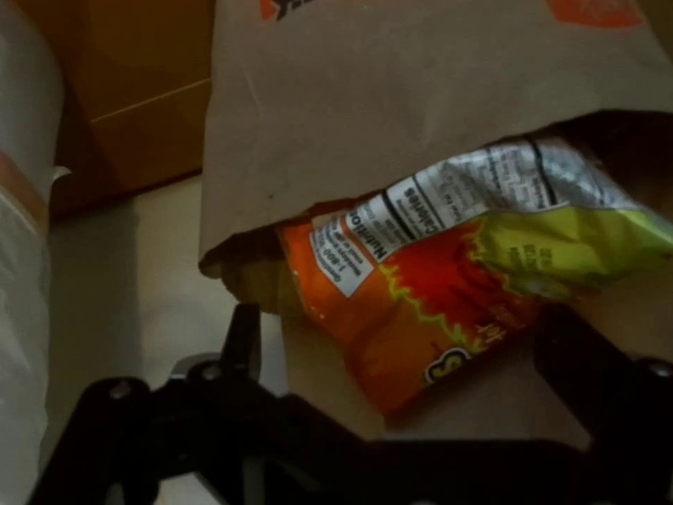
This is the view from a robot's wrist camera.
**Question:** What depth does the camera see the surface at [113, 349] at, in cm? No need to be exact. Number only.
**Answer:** 40

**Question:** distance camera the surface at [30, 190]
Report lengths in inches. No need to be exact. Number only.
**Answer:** 11

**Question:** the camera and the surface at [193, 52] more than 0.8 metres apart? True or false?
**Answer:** false

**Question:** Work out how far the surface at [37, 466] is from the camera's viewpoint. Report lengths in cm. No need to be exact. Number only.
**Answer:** 23

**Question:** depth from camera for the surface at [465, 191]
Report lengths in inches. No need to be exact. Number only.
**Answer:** 7

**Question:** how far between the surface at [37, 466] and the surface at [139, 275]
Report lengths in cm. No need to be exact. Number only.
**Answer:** 23

